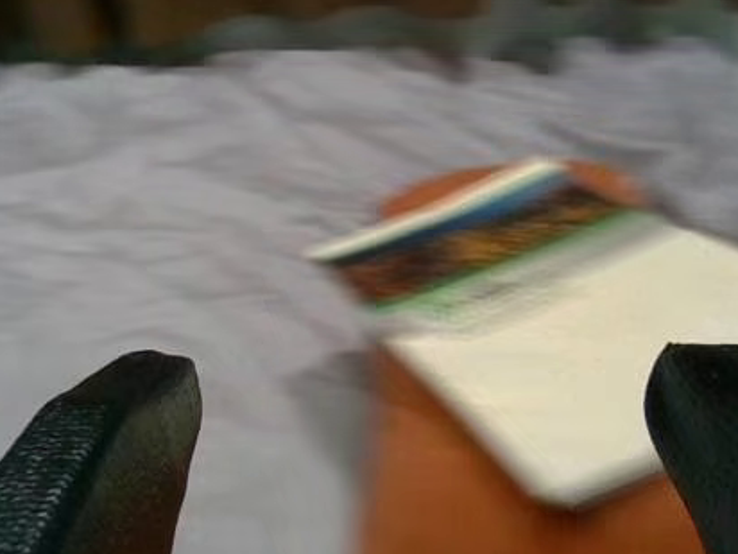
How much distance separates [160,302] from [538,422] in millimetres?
401

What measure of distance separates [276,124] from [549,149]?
12.91 inches

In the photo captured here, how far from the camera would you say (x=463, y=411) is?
32.8 centimetres

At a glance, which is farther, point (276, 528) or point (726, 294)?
point (276, 528)

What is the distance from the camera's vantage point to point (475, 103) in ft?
3.10

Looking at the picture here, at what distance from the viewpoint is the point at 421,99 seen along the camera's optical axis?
0.95 meters

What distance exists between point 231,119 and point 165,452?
85.8cm

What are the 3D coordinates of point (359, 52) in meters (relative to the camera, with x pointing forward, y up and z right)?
(1.047, 0.318, -0.014)

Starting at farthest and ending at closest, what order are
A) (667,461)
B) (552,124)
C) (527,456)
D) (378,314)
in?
(552,124)
(378,314)
(527,456)
(667,461)

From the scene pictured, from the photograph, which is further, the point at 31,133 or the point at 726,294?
the point at 31,133

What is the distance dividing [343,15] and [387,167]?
12.81 inches

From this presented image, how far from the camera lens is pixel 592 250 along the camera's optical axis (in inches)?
17.23

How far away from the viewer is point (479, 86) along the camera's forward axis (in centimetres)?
98.4

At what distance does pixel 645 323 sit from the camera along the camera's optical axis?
14.25 inches

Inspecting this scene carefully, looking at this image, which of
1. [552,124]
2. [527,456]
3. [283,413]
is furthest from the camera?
[552,124]

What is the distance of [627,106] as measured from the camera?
2.956 feet

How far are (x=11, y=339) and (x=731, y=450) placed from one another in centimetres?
60.6

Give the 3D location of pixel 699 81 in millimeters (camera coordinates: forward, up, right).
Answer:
(939, 253, 429)

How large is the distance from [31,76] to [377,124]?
1.606ft

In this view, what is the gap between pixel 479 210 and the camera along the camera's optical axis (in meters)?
0.51

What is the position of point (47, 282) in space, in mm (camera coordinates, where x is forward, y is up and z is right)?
(652, -5, -289)

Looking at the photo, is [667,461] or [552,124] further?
[552,124]

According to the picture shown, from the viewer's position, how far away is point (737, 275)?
38.1 centimetres
